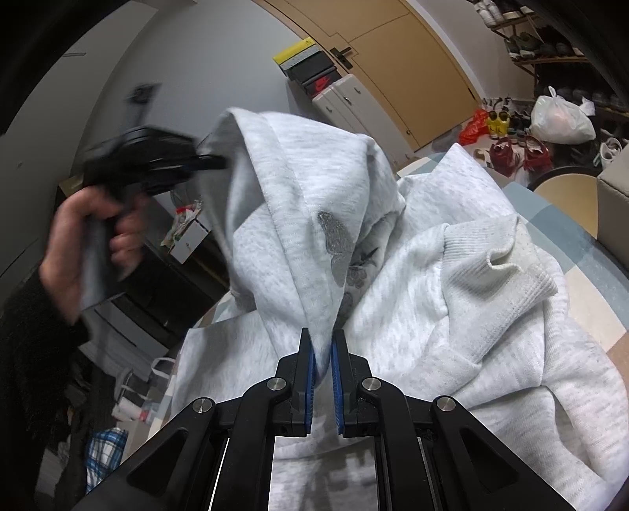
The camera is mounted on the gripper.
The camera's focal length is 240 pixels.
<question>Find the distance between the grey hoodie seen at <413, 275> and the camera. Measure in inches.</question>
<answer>6.0 in</answer>
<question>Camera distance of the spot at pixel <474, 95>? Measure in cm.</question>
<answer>121.0 cm</answer>
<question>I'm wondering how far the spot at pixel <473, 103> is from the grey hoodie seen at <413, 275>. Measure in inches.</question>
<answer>80.9 in</answer>
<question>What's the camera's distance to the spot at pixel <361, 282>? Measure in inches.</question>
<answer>6.9 in</answer>
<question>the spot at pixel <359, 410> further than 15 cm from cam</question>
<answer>no</answer>
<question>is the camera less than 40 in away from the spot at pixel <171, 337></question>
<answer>no</answer>
